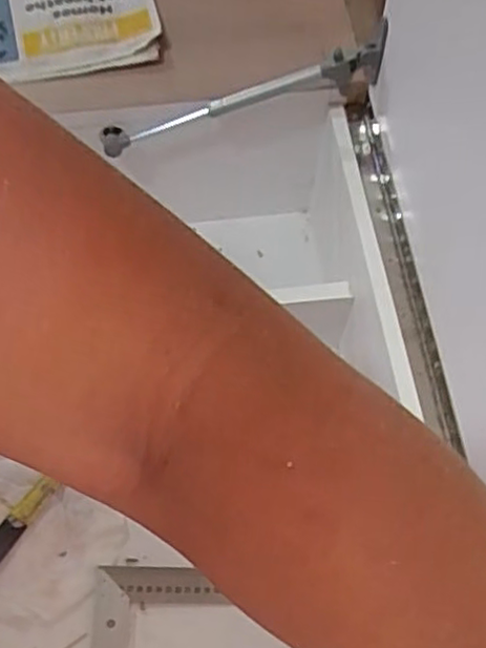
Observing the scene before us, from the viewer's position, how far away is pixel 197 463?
186 mm

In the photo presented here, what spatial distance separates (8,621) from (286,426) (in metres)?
0.60

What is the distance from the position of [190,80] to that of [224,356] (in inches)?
30.82

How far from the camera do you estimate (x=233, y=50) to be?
89.2cm

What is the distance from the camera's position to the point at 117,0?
34.14 inches

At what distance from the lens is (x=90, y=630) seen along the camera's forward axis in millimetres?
648

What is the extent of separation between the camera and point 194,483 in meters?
0.19

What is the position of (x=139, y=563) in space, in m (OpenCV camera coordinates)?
(-0.110, 0.254, 0.692)

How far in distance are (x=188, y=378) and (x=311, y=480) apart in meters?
0.04

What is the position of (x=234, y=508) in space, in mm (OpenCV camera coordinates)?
(-2, 52, 188)

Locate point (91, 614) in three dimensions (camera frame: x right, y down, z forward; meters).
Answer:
(-0.154, 0.297, 0.655)

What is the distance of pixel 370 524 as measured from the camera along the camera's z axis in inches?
7.13

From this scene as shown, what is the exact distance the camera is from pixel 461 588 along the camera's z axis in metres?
0.19

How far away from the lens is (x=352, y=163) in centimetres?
77.0

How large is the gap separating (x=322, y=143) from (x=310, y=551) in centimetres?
70.8

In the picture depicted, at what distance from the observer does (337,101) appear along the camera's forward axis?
80.1 cm

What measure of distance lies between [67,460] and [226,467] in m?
0.05
